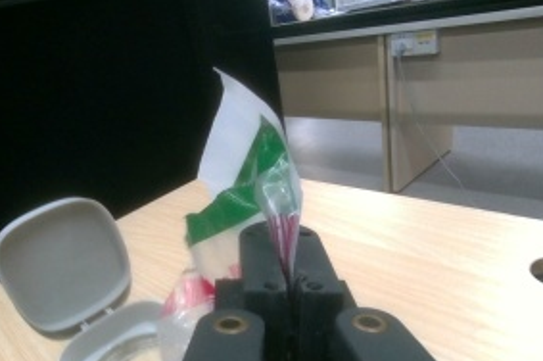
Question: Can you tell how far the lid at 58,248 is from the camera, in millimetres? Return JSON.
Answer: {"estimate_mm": 252}

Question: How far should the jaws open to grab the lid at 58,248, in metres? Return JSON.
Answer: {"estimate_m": 0.073}

